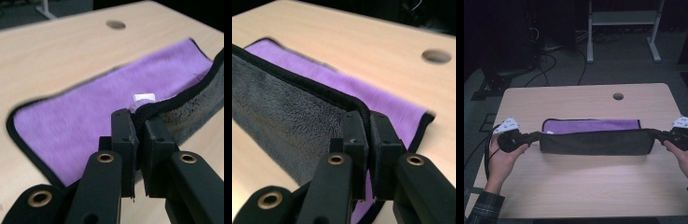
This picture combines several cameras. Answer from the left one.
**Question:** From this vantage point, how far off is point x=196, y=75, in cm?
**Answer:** 38.0 centimetres

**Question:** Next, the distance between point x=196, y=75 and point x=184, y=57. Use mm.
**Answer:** 55 millimetres

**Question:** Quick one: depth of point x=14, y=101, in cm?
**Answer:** 27.9 centimetres

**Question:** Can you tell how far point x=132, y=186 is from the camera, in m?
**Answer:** 0.082 metres

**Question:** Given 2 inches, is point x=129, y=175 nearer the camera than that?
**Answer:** No

